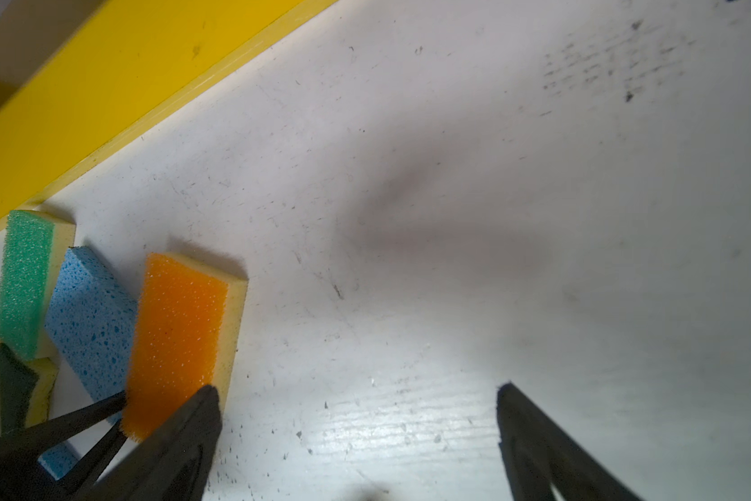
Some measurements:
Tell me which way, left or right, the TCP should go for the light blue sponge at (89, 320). Left
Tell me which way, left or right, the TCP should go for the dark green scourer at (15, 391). Left
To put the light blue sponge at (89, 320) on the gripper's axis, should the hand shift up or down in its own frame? Down
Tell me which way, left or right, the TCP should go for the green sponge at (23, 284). Left
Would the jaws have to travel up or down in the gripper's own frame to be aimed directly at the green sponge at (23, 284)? Down
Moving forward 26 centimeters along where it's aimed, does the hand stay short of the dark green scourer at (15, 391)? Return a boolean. False
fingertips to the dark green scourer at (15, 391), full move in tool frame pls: 29.8 centimeters left, 15.2 centimeters down, 11.7 centimeters forward
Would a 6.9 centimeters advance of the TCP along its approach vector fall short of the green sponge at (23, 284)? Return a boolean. True
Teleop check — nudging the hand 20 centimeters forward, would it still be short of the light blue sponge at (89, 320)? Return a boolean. False
